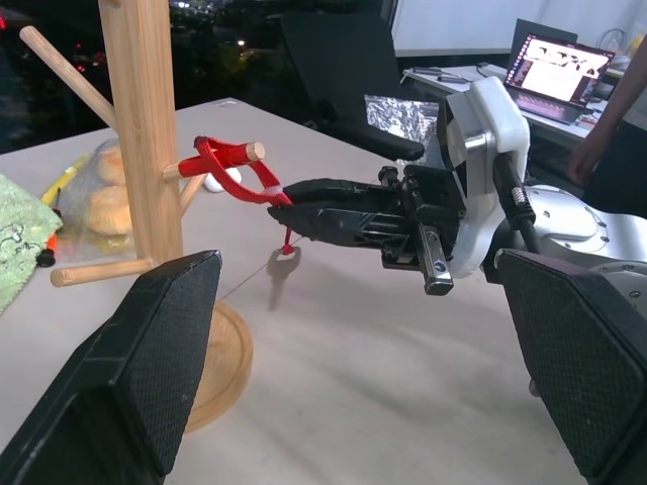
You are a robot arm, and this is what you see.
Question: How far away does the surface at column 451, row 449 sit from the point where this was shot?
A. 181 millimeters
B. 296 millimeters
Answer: B. 296 millimeters

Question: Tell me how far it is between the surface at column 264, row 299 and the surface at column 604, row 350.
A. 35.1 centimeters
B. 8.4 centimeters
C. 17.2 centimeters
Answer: A. 35.1 centimeters

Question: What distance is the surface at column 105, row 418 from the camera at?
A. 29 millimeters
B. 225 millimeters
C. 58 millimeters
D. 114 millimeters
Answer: C. 58 millimeters

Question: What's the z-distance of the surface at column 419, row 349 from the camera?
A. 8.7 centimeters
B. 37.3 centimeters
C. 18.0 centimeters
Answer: B. 37.3 centimeters

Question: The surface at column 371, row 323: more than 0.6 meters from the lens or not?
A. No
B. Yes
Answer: A. No

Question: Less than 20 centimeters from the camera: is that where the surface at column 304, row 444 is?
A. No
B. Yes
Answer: A. No

